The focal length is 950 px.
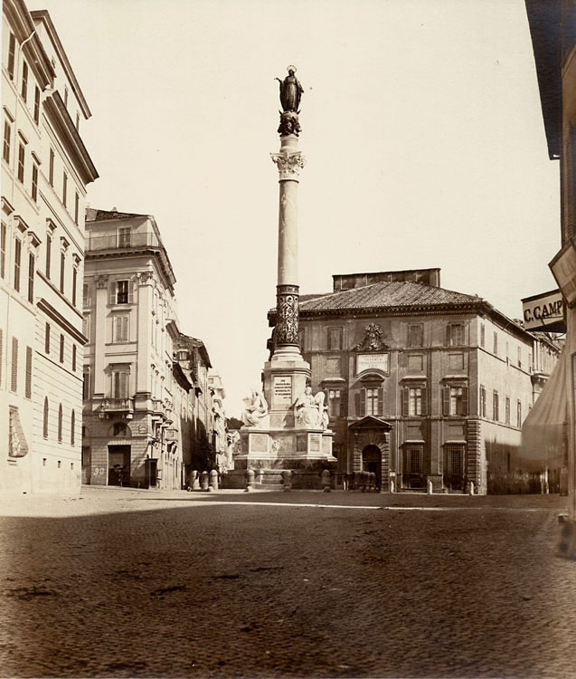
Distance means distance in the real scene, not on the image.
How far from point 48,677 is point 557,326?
11872 mm

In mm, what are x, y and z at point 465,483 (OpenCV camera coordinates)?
(10405, 8467, 55531)

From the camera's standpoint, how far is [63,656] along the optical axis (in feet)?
18.8

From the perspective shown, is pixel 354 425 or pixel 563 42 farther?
pixel 354 425

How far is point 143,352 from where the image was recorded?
1860 inches

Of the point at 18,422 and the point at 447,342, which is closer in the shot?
the point at 18,422

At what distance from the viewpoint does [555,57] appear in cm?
1650

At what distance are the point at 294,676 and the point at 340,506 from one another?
1400cm

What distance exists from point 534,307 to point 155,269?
33955 mm

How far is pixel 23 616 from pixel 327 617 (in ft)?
7.11

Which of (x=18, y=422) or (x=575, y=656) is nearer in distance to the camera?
(x=575, y=656)

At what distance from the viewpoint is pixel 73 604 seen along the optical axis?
7238 millimetres

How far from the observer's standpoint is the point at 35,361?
86.1 ft

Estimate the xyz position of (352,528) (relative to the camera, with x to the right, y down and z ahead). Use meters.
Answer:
(0.88, 2.57, 12.91)

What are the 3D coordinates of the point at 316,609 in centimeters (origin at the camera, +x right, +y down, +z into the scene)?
(22, 201, 705)

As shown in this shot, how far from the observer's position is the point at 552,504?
867 inches

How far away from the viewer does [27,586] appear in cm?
792

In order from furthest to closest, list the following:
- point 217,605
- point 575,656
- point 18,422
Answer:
point 18,422
point 217,605
point 575,656

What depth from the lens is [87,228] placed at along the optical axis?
43125mm

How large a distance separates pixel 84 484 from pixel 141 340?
8.20m

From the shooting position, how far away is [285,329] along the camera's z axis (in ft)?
124

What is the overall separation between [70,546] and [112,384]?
36914 millimetres

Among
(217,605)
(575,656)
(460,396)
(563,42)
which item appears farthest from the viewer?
(460,396)
